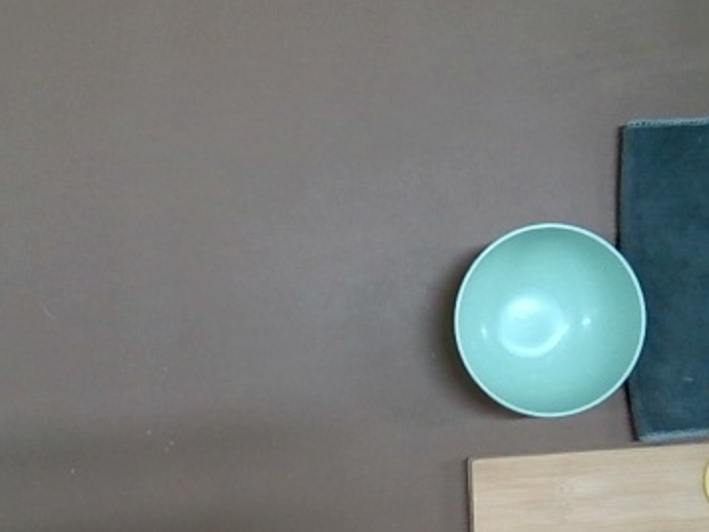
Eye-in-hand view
Is it true that the green bowl near (x=548, y=321) is anywhere but the right half of the image?
Answer:
No.
Would nudging the camera leftward bring the grey cloth near (x=700, y=275) closer to the middle of the view?
Answer:
No.
